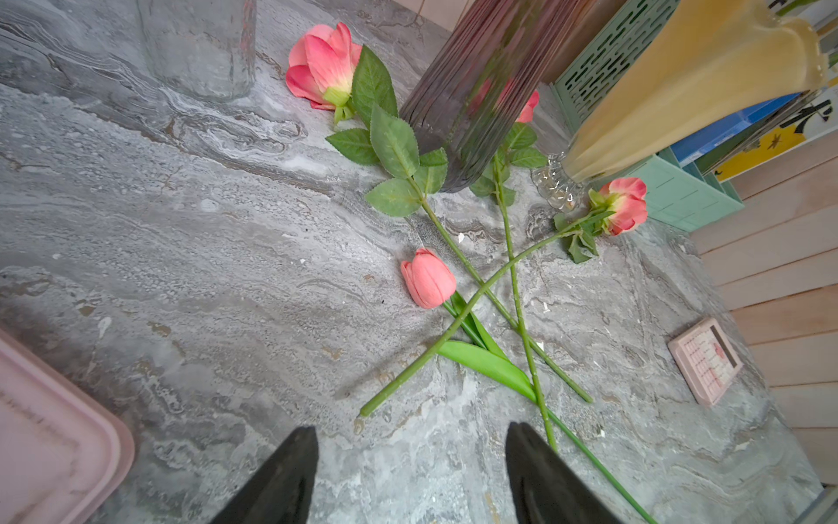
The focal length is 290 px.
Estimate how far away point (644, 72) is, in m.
0.29
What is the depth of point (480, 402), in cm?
23.3
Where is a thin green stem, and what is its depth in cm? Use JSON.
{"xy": [397, 383], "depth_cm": 18.5}
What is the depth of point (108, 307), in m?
0.16
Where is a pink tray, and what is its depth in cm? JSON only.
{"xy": [65, 444], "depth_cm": 11.6}
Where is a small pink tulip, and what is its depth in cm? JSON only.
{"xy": [429, 279], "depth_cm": 21.9}
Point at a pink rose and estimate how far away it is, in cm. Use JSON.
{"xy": [324, 55], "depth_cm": 24.8}
